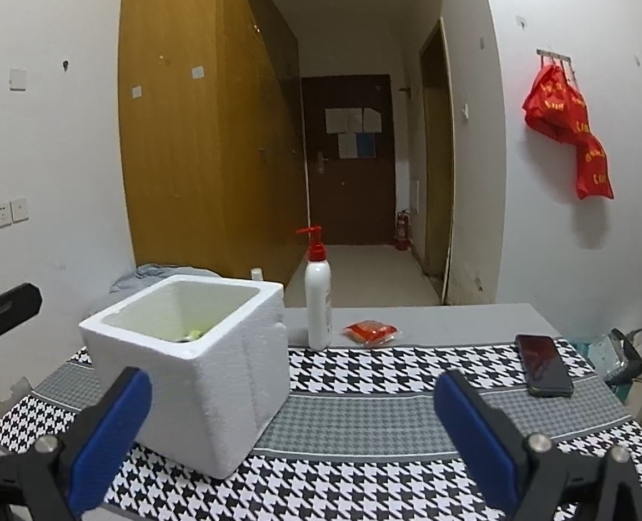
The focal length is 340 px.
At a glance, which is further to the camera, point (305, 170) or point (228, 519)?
point (305, 170)

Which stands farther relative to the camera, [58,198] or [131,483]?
[58,198]

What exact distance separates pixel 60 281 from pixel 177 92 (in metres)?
1.031

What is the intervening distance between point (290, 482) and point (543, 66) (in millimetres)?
1705

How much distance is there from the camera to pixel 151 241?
164.7 centimetres

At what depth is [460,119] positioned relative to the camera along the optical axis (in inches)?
71.35

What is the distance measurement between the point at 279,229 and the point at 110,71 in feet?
5.616

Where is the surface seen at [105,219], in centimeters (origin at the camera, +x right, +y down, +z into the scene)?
(-105.3, -21.4, 143.0)

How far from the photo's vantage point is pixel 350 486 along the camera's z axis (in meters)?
0.289

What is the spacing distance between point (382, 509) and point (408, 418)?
0.461 ft

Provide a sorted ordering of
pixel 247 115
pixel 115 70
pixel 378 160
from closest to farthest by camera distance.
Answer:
pixel 115 70 < pixel 247 115 < pixel 378 160

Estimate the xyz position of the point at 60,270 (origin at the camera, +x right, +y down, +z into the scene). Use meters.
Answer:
(-1.087, 0.032, 1.126)

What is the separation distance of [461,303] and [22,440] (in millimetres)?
2117

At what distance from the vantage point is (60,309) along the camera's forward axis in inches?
43.72

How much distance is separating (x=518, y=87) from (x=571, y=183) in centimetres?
49.0

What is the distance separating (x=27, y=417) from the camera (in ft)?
1.067

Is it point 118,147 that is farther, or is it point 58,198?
point 118,147

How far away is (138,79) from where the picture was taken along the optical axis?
1.388m

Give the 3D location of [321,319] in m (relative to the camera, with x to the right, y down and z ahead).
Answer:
(0.001, 0.094, 0.535)

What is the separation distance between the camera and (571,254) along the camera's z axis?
131.4 cm

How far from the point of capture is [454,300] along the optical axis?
2.141m

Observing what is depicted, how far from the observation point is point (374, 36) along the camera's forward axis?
3372mm

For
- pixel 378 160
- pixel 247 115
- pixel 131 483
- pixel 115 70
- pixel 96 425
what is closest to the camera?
pixel 96 425
